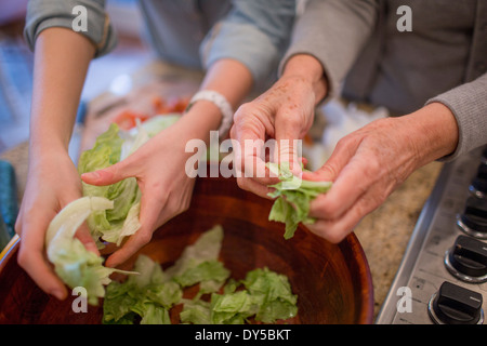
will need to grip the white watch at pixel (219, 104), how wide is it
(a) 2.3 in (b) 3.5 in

a

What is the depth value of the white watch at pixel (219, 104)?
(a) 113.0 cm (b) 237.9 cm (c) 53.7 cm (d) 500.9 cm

c

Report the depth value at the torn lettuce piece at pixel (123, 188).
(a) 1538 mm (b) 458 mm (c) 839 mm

b

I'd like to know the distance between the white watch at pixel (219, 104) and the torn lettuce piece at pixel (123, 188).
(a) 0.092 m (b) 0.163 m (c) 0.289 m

b

